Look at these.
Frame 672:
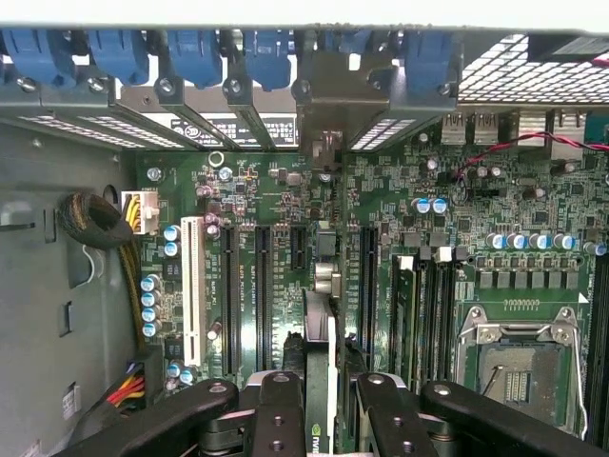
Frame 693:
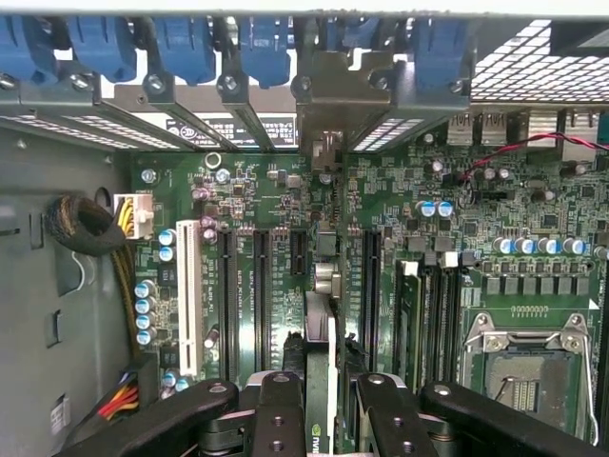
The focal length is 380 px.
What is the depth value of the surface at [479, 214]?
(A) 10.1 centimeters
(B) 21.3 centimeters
B
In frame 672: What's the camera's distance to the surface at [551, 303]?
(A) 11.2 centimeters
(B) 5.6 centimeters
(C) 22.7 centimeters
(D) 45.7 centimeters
C
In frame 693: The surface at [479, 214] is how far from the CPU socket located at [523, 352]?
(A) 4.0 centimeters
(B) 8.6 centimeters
B
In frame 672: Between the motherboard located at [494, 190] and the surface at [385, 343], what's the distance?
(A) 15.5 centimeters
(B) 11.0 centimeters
B
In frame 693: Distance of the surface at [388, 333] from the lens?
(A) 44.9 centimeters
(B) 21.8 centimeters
B
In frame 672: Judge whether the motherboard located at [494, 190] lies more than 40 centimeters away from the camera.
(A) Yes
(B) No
B
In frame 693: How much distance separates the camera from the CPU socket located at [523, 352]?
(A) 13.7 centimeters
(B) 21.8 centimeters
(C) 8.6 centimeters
B
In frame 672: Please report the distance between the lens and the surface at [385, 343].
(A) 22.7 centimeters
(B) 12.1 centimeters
A
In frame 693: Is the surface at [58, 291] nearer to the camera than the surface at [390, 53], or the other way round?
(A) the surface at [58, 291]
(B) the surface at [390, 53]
B
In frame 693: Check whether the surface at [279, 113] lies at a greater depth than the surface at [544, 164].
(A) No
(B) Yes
A
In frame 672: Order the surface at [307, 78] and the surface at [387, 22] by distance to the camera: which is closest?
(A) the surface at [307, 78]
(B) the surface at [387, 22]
B
